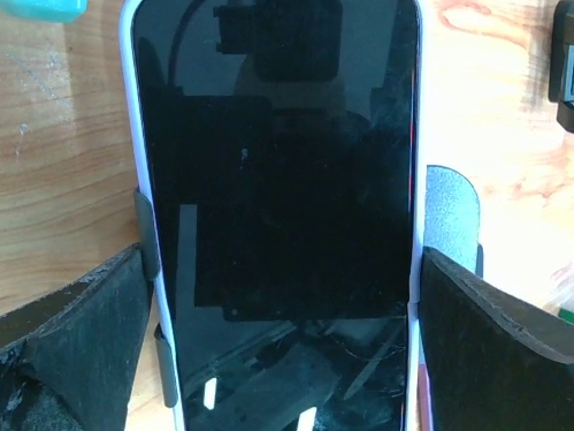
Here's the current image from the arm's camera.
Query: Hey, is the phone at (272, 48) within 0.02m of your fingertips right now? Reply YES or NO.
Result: NO
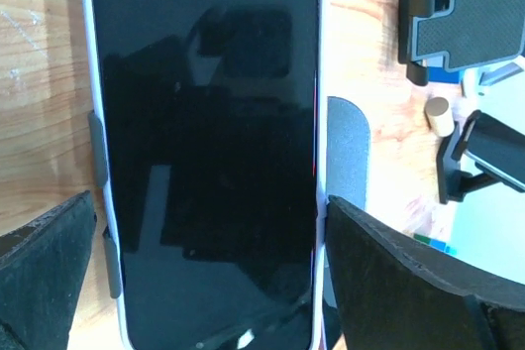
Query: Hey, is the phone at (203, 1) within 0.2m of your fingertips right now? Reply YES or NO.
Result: YES
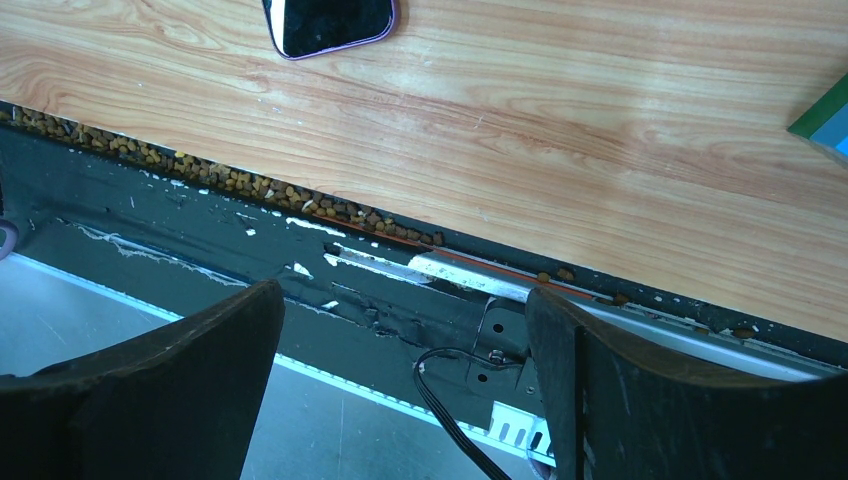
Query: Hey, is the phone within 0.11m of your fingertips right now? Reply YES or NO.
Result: NO
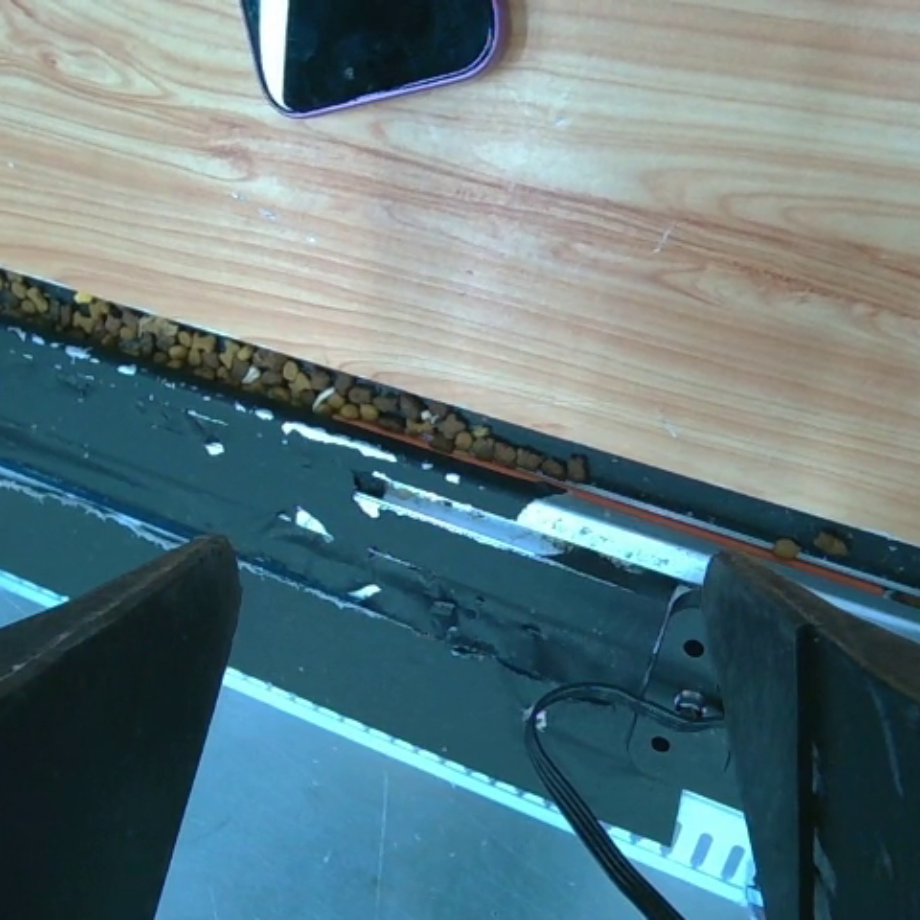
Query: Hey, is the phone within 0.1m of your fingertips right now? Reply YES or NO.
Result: NO
